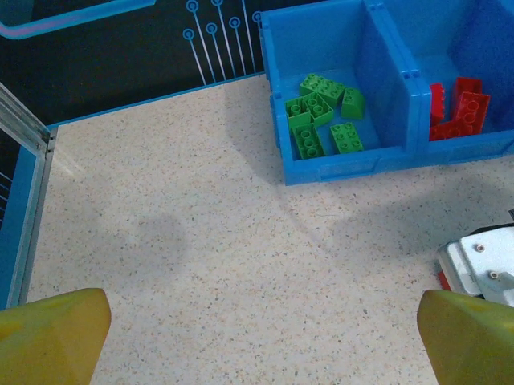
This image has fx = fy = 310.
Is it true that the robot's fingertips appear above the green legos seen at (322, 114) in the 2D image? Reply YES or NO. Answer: NO
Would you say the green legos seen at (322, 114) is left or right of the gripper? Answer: right
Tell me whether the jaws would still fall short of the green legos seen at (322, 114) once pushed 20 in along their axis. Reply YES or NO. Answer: NO
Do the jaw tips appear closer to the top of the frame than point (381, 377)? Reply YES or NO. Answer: YES
